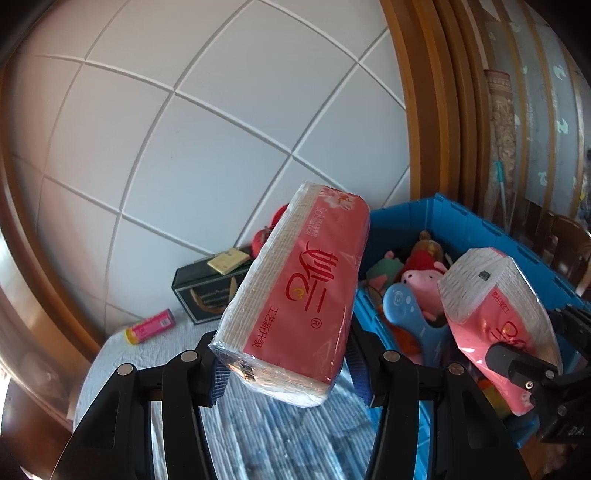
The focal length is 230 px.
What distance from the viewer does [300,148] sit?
2.216 ft

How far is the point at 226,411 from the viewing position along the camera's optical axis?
0.458 meters

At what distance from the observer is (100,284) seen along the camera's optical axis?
685mm

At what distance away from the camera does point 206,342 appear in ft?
0.279

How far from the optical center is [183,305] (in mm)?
687

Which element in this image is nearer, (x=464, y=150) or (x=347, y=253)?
(x=347, y=253)

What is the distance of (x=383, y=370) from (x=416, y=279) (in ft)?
1.075

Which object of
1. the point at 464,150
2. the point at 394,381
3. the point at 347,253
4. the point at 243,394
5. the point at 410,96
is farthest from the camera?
the point at 464,150

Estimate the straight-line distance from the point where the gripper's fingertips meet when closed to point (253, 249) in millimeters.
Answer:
633

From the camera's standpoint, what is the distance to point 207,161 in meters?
0.619

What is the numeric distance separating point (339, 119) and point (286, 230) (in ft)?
2.336

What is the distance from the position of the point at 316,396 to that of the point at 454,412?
50 millimetres

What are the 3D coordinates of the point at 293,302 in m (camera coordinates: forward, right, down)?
(0.083, 0.001, 0.018)

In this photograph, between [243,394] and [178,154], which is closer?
[243,394]

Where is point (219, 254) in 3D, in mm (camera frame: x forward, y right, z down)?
(730, -239, 8)

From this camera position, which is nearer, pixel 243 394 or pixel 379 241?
pixel 243 394

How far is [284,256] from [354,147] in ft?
2.457

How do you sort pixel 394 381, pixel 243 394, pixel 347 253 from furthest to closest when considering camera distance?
pixel 243 394 → pixel 347 253 → pixel 394 381

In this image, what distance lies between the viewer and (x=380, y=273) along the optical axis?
0.545 metres

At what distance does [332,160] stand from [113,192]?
74.9 centimetres

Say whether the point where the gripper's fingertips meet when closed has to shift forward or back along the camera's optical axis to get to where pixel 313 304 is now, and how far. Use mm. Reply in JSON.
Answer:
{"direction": "back", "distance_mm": 47}

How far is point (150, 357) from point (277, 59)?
1.068 m

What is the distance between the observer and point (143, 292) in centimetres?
76.0

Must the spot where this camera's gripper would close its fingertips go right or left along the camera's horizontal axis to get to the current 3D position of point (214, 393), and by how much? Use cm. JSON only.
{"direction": "left", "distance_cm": 2.7}

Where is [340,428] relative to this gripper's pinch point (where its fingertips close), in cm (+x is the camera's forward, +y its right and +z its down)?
(25.6, 10.7, 35.5)

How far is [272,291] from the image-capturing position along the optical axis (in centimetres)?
8.6

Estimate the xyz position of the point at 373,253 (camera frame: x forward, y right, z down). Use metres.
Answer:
(0.602, 0.228, 0.003)
